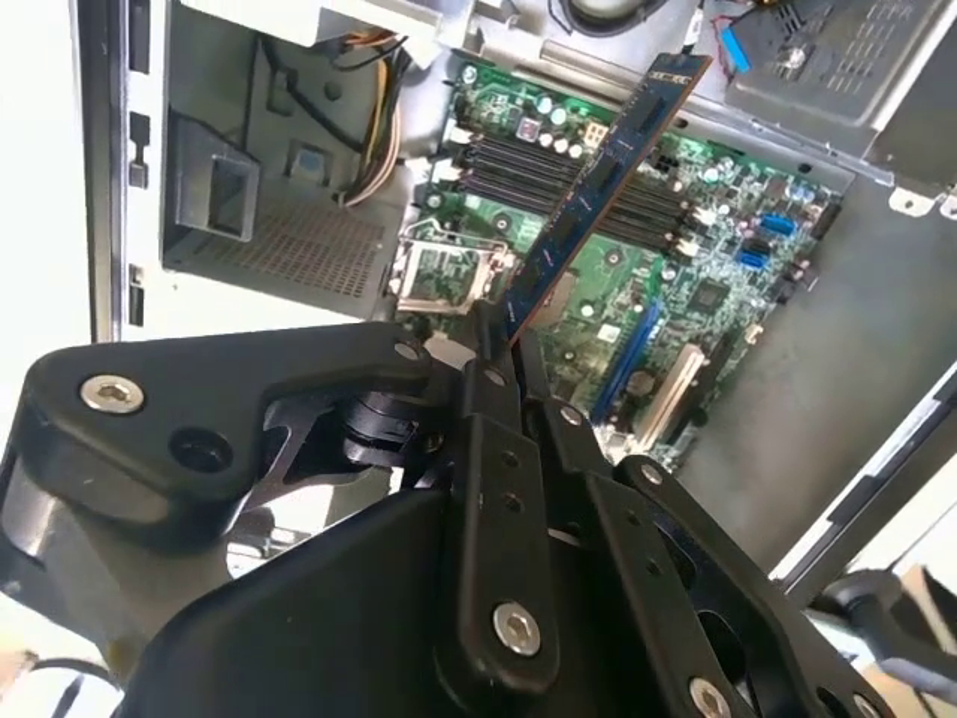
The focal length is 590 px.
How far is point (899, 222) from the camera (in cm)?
31.7
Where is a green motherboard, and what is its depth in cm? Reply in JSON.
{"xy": [719, 255], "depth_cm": 37.6}
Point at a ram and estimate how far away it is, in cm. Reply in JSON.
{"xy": [597, 180], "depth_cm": 14.1}
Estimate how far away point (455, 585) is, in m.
0.066
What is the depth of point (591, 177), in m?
0.144
